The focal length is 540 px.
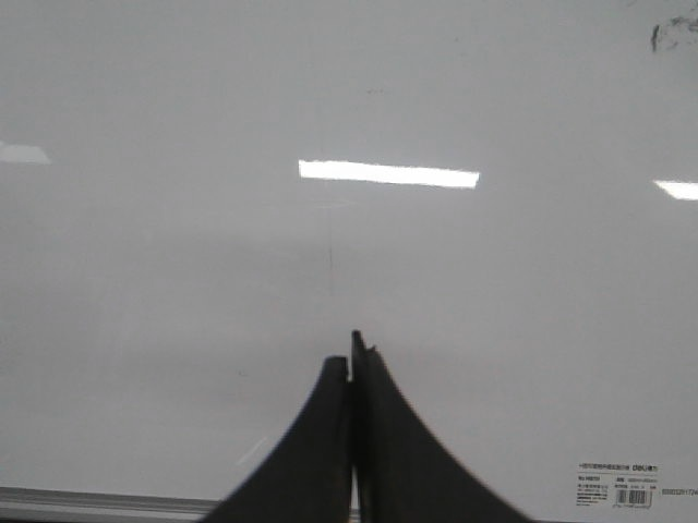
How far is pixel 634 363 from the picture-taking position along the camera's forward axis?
0.316 m

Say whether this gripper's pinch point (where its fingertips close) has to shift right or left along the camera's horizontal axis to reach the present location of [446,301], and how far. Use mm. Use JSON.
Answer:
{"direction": "right", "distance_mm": 56}

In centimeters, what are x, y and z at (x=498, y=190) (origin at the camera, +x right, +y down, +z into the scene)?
(8.7, -3.3, 30.5)

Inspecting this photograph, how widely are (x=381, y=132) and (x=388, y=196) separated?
36mm

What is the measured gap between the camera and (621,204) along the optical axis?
306 mm

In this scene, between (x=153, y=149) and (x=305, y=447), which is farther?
(x=153, y=149)

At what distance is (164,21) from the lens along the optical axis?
29.8cm

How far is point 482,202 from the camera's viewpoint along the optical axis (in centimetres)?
30.6

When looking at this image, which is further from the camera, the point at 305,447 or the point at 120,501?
the point at 120,501

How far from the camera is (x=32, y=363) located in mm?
317

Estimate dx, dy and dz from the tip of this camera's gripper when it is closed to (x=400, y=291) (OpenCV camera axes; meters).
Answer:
(0.029, -0.007, 0.194)

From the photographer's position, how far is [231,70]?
0.300m

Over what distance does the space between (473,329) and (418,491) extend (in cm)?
25.6

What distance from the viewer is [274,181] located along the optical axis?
305 mm

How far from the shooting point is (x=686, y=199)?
306 millimetres

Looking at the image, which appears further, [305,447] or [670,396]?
[670,396]

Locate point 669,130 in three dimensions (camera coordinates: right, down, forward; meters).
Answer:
(0.181, -0.067, 0.304)

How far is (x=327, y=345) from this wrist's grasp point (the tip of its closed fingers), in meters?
0.199

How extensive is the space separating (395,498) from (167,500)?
31.0 cm

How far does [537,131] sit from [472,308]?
107 mm

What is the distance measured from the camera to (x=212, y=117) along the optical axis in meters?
0.302

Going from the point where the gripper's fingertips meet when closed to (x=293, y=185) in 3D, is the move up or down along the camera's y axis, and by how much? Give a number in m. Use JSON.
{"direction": "up", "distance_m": 0.068}

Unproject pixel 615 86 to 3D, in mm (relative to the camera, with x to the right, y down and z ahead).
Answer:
(151, -91, 303)

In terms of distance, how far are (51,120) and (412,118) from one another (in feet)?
0.662

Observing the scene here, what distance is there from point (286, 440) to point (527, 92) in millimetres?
274
